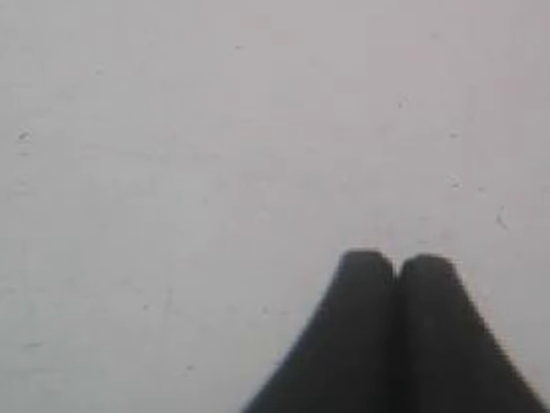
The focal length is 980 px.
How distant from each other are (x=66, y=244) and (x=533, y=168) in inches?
6.88

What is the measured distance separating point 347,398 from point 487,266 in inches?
10.47

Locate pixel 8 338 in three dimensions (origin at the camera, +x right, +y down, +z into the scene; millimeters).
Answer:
(-82, 40, 330)

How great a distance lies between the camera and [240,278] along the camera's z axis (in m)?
0.34

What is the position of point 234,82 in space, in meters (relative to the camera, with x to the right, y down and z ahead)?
(-0.018, -0.053, 0.421)

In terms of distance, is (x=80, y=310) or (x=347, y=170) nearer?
(x=80, y=310)

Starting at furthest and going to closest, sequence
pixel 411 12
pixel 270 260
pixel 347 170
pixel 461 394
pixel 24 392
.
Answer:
pixel 411 12 → pixel 347 170 → pixel 270 260 → pixel 24 392 → pixel 461 394

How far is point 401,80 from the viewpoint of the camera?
0.42 m

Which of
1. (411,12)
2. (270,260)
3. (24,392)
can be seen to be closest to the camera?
(24,392)

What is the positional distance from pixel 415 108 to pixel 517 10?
9.4 centimetres

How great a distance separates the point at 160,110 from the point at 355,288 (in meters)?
0.31

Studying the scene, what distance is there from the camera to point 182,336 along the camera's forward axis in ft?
1.08

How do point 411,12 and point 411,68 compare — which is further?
point 411,12

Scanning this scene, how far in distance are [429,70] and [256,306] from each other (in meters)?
0.15

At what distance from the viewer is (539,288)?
0.34m

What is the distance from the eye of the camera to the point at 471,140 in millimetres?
391

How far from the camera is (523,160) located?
0.38 meters

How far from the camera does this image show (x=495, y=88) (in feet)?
1.36

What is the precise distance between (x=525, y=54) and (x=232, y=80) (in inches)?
5.23

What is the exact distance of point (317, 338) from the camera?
0.316 feet

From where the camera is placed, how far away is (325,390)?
0.287 feet

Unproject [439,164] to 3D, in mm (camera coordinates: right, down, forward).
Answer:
(64, -16, 381)
